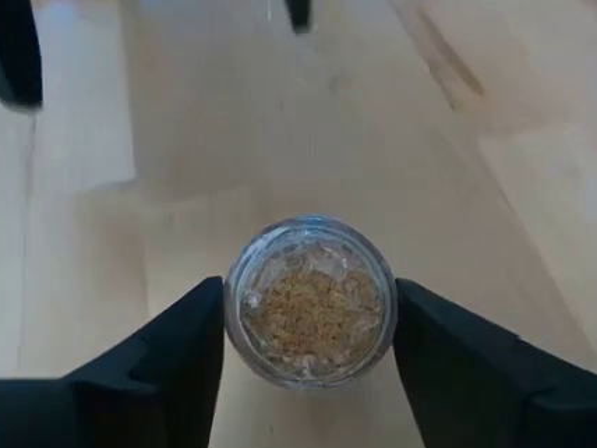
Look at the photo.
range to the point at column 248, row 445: 14.0 cm.
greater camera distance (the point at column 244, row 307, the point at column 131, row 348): The point at column 244, row 307.
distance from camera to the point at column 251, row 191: 18.8 cm.
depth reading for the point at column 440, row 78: 22.1 cm.
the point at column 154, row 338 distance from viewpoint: 7.1 cm.
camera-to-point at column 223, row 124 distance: 20.6 cm.
